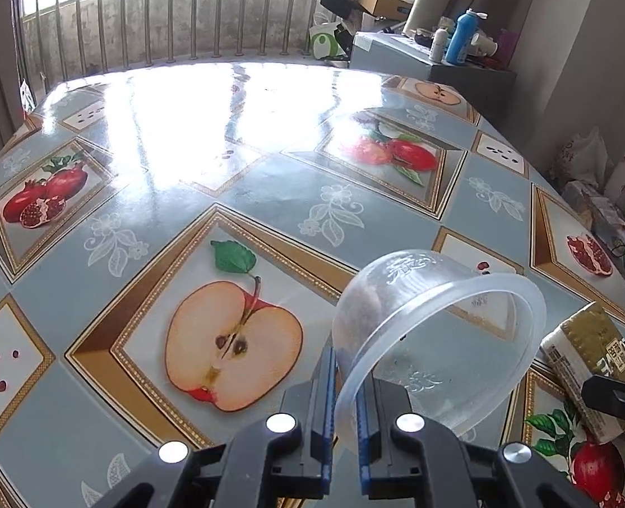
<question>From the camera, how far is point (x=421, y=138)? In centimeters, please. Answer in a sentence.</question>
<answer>The depth of point (x=421, y=138) is 31.1 cm.</answer>
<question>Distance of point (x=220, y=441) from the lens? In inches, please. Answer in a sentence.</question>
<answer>The distance between the lens and point (x=220, y=441) is 4.8 in.</answer>
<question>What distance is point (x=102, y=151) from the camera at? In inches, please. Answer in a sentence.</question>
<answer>Looking through the camera, point (x=102, y=151) is about 10.1 in away.</answer>
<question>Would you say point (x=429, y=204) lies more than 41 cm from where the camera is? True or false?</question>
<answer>False</answer>
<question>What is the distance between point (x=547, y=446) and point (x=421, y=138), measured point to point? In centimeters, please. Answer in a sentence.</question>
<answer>A string stretched from point (x=547, y=446) to point (x=421, y=138) would measure 28.3 cm.</answer>
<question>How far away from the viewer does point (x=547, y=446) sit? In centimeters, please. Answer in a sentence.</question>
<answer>Looking through the camera, point (x=547, y=446) is about 12.3 cm away.</answer>
